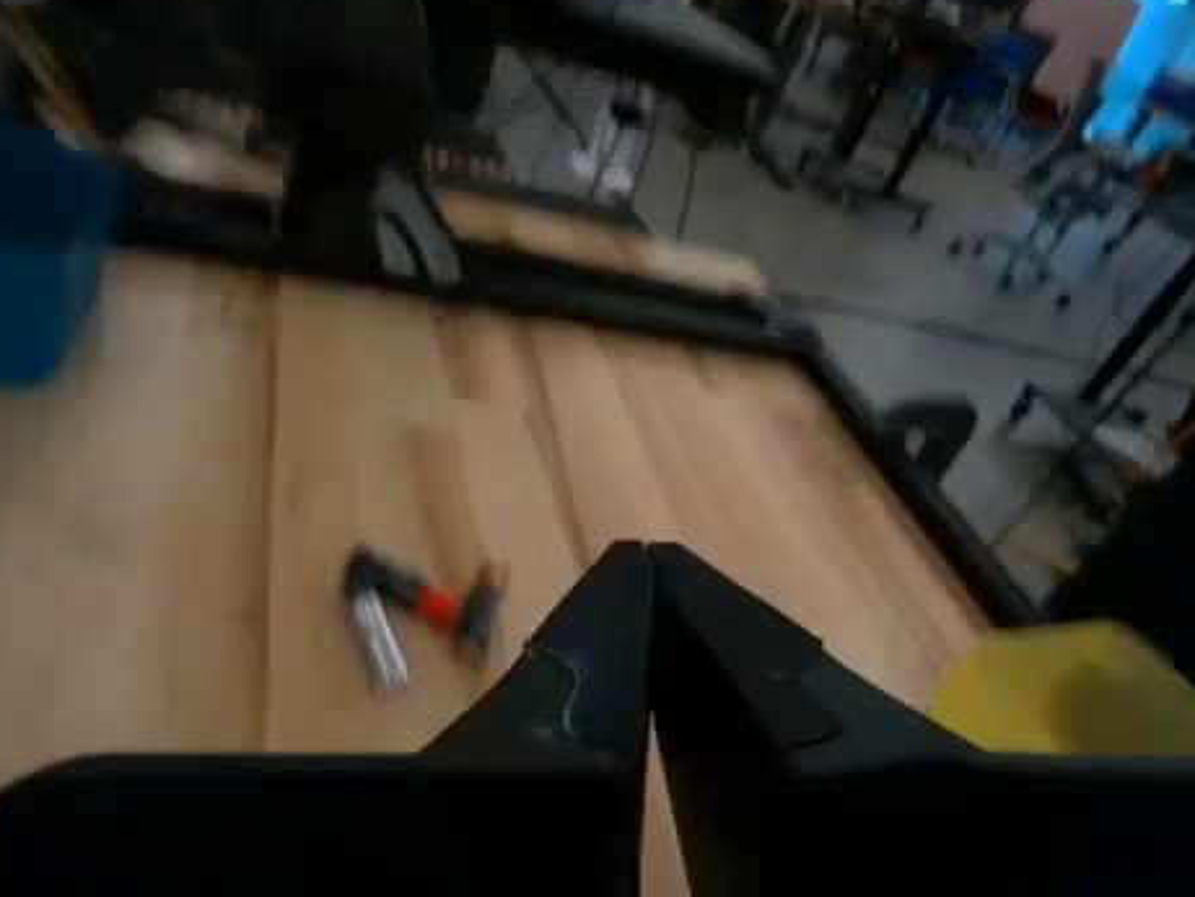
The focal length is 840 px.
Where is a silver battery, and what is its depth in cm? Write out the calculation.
Location: (387, 664)
Opposite edges: (360, 590), (395, 690)
Span in the image = √((395 - 360)² + (690 - 590)²) = 106 px
True span ≈ 4.1 cm
Distance from the camera = focal length × true span / span in the image = 840 × 4.1 / 106 = 32.5 cm
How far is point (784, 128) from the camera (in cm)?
486.5
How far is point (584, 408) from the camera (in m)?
0.504
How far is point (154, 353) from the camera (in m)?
0.408
